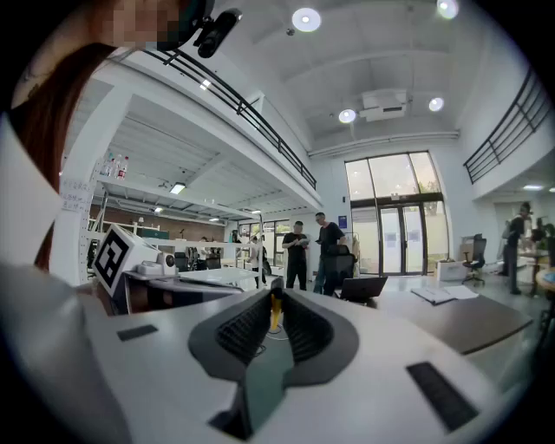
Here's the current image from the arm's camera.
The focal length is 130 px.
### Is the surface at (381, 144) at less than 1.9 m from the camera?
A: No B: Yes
A

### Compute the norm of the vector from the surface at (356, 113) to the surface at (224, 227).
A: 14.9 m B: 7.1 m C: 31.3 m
B

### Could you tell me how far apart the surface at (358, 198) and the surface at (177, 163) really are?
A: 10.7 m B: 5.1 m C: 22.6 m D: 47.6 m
B

